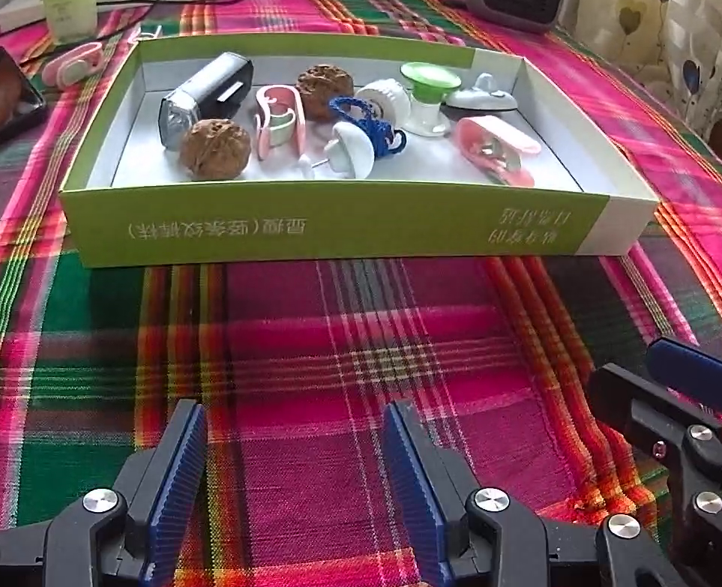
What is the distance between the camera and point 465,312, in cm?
Around 16.5 cm.
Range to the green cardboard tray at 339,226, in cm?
Around 15.5 cm.
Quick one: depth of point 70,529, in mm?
Around 60 mm.
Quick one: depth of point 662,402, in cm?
Around 11.2 cm.
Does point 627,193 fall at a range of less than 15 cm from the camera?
No.
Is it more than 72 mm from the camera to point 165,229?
Yes.
